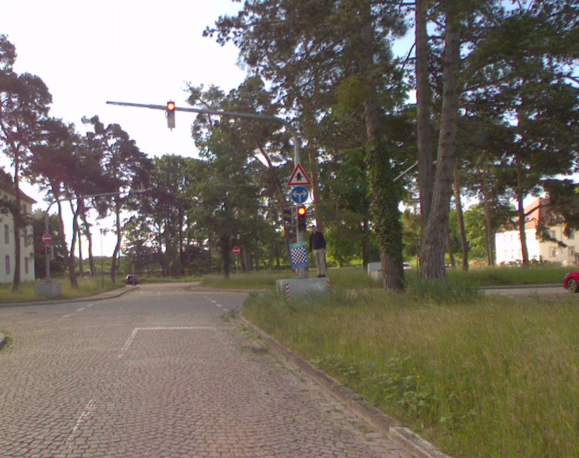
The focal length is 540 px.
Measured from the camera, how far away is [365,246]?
50.7 m

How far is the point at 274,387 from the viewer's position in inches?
289

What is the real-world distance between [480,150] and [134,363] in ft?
58.4

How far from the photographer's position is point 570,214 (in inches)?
1804

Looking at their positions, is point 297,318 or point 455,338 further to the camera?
point 297,318

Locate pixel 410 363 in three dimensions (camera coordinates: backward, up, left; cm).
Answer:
(-642, -150, -125)

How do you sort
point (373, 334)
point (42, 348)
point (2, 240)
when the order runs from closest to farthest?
point (373, 334), point (42, 348), point (2, 240)

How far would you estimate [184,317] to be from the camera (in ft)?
56.8

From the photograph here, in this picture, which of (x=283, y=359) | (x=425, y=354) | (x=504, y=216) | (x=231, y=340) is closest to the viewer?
(x=425, y=354)

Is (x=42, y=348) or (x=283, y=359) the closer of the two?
(x=283, y=359)

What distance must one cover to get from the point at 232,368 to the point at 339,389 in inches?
82.8

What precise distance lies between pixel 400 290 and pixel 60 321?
38.1ft

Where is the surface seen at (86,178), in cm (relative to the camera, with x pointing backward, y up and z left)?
(-3797, 380, 1507)

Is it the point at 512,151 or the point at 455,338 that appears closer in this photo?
the point at 455,338

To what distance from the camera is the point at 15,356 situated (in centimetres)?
966

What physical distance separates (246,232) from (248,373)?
41.4 metres

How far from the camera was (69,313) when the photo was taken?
20.5 meters

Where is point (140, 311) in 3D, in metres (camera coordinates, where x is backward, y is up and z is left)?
(-19.76, -3.11, 5.72)

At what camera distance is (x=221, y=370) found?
8152 millimetres

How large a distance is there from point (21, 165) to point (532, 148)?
34809 millimetres

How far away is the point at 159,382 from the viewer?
7127mm

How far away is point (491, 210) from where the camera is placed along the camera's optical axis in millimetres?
73233

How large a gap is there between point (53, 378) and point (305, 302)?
8.28m
